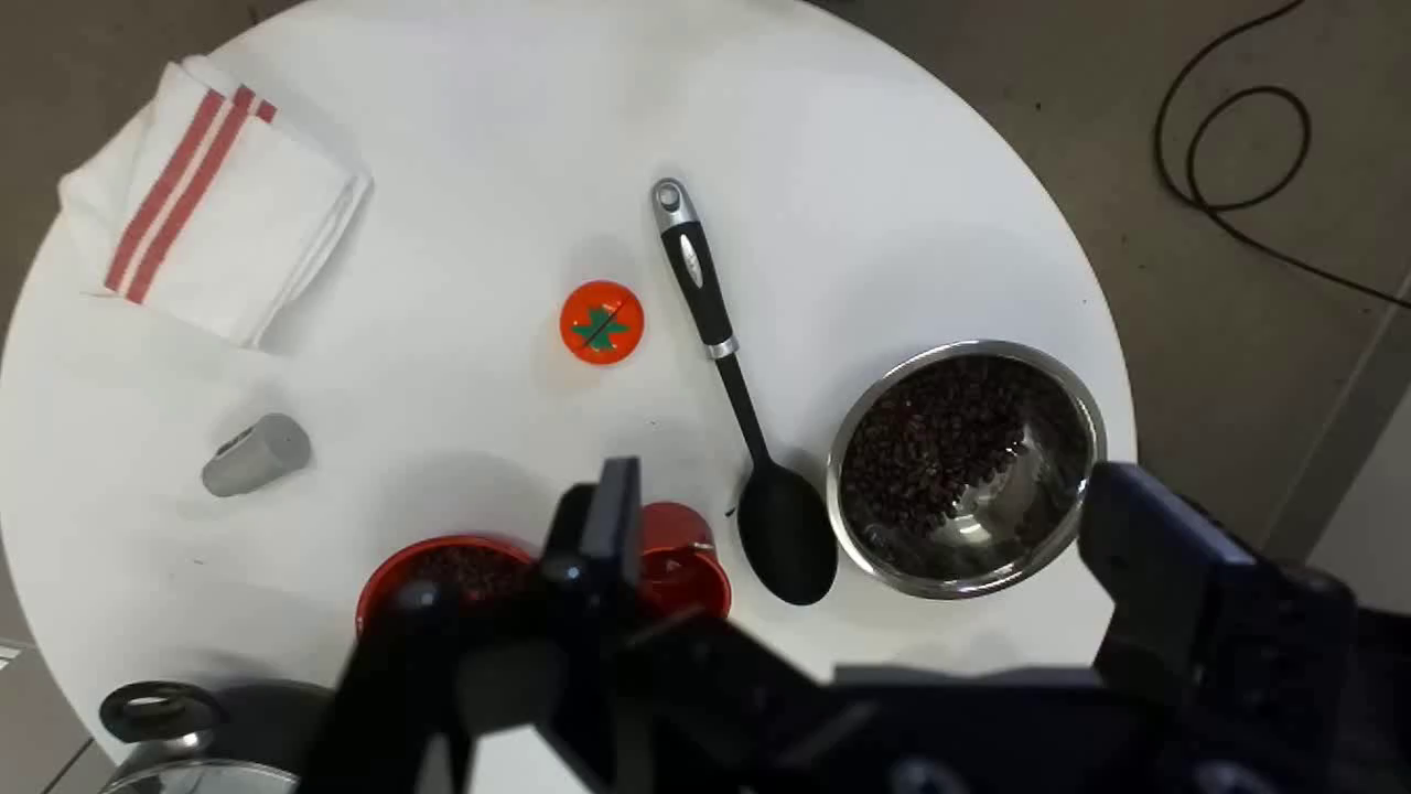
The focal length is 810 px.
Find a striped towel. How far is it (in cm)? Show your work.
Position in the image: (213, 200)
Endpoints: (131, 302), (278, 109)
Size in the image = √((278 - 131)² + (302 - 109)²) = 243 px
Physical size ≈ 15.0 cm
Depth = focal length × physical size / size in the image = 810 × 15.0 / 243 = 50.0 cm
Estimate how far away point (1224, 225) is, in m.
1.427
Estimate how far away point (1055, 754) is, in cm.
8.6
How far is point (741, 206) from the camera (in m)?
0.573
